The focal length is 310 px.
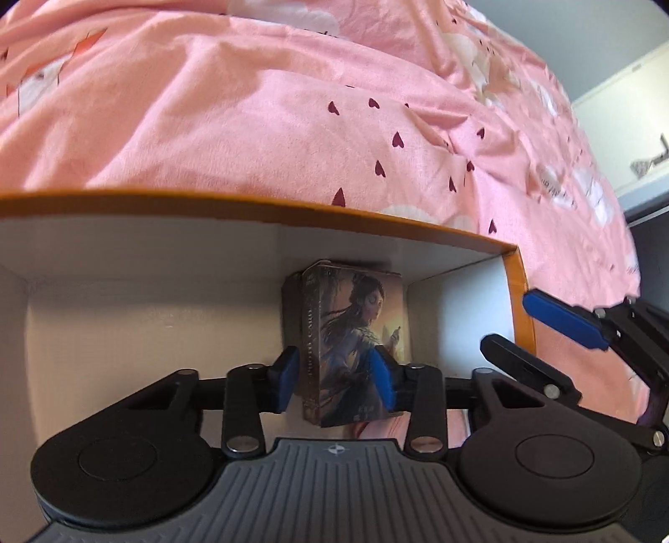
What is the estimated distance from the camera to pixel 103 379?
139 millimetres

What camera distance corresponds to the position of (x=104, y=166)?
14.3 centimetres

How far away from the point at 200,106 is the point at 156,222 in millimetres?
136

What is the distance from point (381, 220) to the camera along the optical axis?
11.8 centimetres

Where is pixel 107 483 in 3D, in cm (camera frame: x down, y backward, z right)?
(4.1, -3.9, -4.5)

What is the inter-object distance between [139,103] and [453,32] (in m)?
0.515

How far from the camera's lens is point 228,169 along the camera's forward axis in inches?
6.60

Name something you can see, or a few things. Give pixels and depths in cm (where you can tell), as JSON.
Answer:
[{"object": "white cabinet", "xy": [627, 104]}, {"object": "open orange-rimmed cardboard box", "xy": [250, 208], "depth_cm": 9.6}, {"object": "small card box", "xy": [356, 334], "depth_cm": 15.7}]

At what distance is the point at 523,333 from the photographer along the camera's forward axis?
170 mm

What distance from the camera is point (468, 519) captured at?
1.55 inches

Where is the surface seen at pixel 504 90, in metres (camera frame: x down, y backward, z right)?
(-0.421, -0.523, 0.377)

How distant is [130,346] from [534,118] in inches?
32.63

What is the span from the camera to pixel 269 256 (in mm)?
147

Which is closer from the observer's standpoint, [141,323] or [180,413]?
[180,413]

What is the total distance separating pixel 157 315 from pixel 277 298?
0.081 meters

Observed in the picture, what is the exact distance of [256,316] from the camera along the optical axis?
19.8cm

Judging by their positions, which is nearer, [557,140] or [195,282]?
[195,282]
